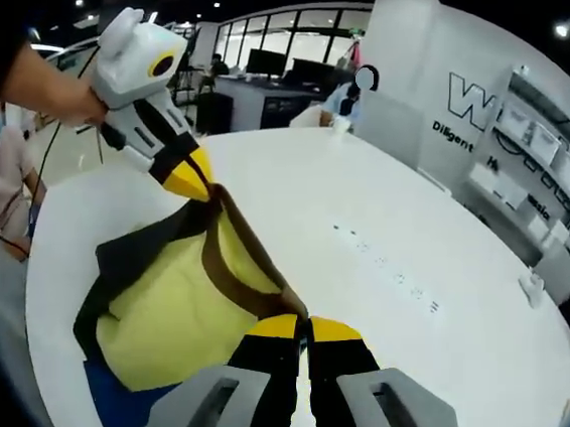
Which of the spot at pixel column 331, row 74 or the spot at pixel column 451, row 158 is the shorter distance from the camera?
the spot at pixel column 451, row 158
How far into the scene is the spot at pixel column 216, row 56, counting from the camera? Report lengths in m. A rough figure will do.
3.8 meters
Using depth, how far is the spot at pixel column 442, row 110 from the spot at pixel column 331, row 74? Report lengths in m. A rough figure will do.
1.3 meters
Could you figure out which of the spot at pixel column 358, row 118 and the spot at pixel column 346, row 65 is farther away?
the spot at pixel column 346, row 65
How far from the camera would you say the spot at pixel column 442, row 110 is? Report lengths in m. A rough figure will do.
1.6 meters
